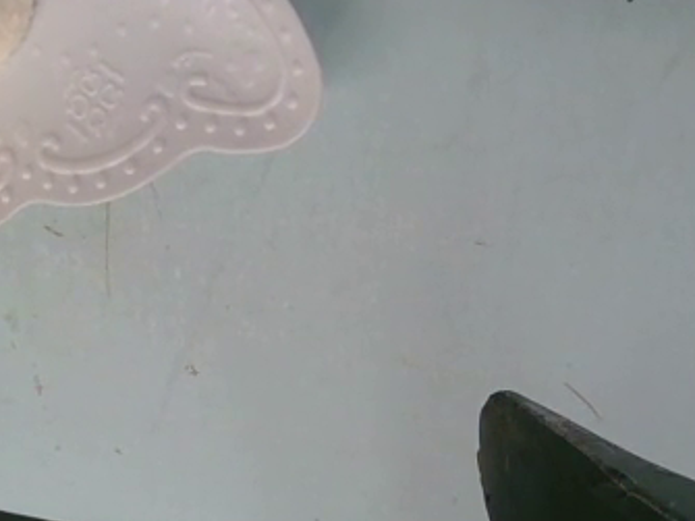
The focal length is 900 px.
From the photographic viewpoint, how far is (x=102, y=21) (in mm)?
252

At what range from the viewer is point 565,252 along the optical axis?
0.254 meters

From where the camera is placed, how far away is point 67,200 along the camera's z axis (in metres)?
0.252

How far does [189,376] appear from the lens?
0.287 meters

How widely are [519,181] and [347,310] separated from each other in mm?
62

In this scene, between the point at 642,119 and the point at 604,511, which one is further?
the point at 642,119

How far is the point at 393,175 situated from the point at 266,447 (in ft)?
0.327

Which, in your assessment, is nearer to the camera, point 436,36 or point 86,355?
point 436,36

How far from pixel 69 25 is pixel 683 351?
0.195m

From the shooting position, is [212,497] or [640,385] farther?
[212,497]

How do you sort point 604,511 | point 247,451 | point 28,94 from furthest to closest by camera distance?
point 247,451 → point 28,94 → point 604,511

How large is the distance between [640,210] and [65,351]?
0.183 m

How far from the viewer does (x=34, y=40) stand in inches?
10.09

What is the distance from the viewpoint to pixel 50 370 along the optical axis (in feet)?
0.973

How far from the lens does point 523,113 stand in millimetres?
245

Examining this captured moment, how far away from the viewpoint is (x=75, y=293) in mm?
286

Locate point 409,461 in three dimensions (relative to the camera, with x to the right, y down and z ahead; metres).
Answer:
(0.018, 0.063, 0.282)

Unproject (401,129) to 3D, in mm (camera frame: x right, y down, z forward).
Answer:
(14, -36, 252)

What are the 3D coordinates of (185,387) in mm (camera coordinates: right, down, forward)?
(-54, 42, 289)

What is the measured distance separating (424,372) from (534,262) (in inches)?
1.82

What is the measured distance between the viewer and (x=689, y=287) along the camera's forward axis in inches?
9.90

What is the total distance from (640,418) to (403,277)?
0.078 metres

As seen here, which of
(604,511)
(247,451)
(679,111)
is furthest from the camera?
(247,451)
